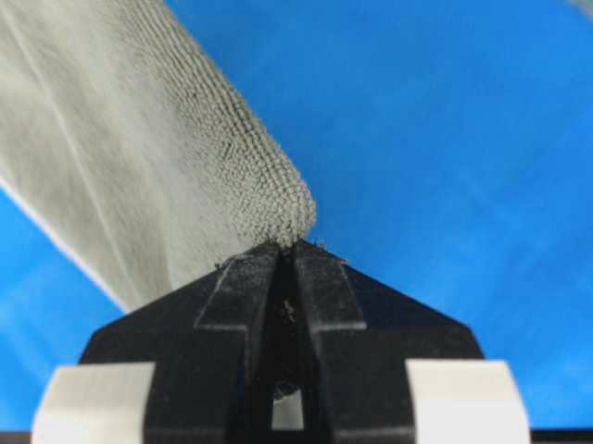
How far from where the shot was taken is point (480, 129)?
0.37 m

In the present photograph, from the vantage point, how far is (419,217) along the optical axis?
0.36 metres

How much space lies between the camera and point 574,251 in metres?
0.35

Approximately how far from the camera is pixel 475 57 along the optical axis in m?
0.38

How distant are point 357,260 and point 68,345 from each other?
0.18 metres

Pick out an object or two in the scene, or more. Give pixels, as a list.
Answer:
- terry cloth (140, 157)

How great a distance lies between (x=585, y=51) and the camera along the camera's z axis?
0.37 m

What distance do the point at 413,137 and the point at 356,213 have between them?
5.8 cm

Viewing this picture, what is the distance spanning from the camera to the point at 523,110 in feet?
1.20

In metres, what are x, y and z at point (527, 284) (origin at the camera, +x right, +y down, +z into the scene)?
(0.137, 0.031, 0.352)

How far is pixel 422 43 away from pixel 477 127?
0.06 metres

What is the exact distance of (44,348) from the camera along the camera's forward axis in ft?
1.16

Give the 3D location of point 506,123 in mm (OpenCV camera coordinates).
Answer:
(129, -65, 365)

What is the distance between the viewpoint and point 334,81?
37.6cm

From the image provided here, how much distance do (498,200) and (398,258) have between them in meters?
0.07
